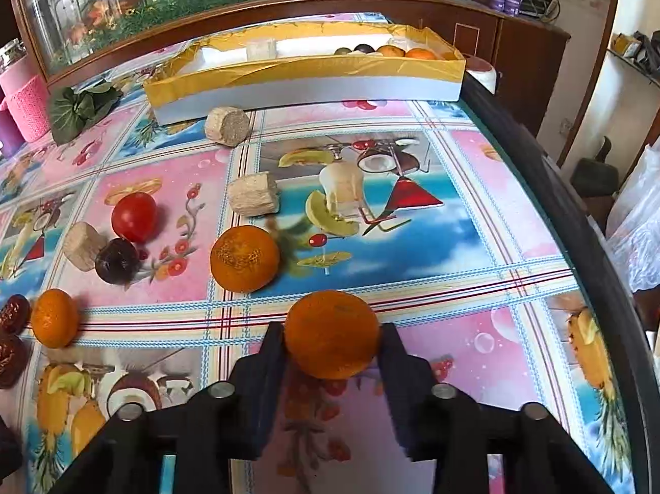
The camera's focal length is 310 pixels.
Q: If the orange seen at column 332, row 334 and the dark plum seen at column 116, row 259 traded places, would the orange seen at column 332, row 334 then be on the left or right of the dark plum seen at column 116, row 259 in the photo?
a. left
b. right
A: a. left
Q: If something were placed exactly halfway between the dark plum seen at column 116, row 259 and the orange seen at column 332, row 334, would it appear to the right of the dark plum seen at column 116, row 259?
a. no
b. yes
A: b. yes
